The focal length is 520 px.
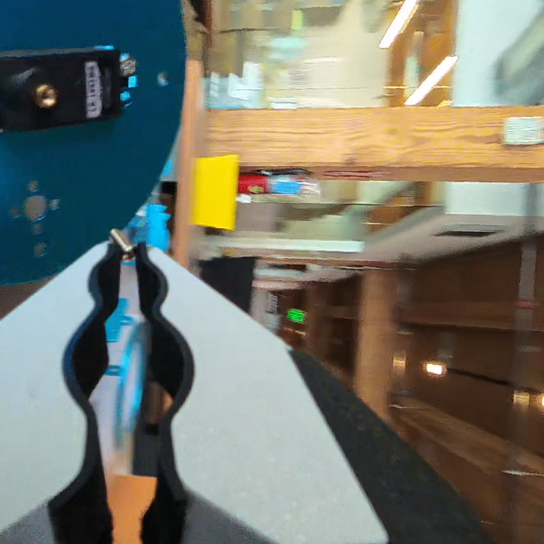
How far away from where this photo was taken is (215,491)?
0.225ft

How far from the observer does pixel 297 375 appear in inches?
3.65

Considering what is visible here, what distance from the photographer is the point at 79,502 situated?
0.064 meters

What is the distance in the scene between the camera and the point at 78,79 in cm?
14.3

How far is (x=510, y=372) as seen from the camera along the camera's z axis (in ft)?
17.807

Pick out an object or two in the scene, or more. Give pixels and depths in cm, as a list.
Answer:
- black servo (52, 89): 13.4 cm

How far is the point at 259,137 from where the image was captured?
2.658 metres

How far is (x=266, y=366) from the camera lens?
0.093m
